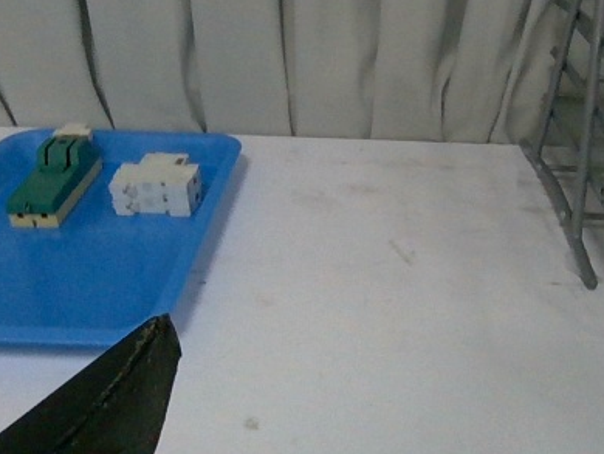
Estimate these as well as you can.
- Counting objects from the left edge of the photo, would the white block seen at column 154, row 188 be counted before the green-topped block seen at column 53, row 180?
- no
- In a pixel editor, which arrow, right or left, would you hold to drag a marker placed on the green-topped block seen at column 53, row 180 over to the white block seen at column 154, row 188?
- right
